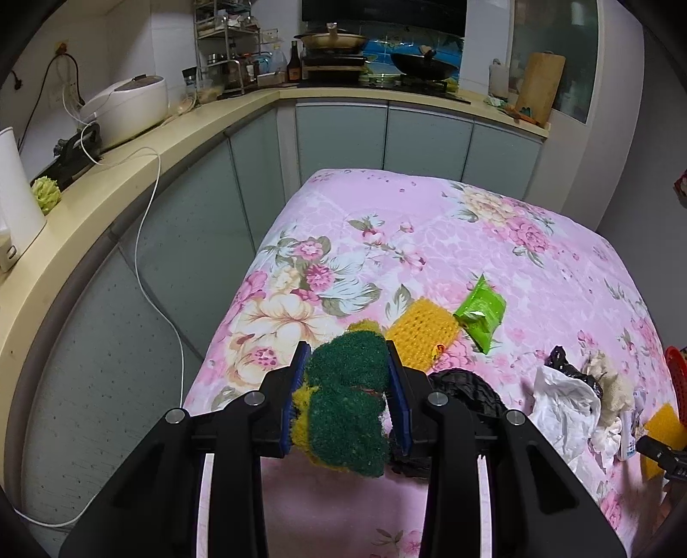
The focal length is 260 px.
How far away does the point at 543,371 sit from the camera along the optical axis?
157mm

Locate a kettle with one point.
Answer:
[17,198]

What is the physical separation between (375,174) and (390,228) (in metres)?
0.13

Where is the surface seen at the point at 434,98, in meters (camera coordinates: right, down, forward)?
(0.357, -0.724, 0.796)

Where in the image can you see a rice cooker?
(129,105)

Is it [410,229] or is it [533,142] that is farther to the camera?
[533,142]

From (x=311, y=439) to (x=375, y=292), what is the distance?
183mm

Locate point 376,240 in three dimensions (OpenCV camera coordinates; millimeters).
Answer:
(39, -51, 296)

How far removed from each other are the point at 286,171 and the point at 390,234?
0.95 meters

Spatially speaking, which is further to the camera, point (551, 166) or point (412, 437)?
point (551, 166)

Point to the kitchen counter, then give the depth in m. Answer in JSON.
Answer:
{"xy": [129, 172], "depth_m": 0.273}

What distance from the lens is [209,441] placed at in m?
0.06

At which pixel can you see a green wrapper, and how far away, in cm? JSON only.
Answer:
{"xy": [481, 311], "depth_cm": 20.8}

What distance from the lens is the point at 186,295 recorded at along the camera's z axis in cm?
47.5

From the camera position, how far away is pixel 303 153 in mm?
1016

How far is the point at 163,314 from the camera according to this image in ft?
1.30

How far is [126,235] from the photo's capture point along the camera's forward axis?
11.36 inches

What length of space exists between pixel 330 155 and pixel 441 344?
102.2cm

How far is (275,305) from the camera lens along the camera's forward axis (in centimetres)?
23.5

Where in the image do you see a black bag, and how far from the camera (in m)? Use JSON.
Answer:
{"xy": [468, 386], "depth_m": 0.137}

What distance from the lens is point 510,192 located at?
1.04 metres

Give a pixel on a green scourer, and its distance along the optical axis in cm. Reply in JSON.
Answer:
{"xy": [348, 412], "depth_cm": 7.7}
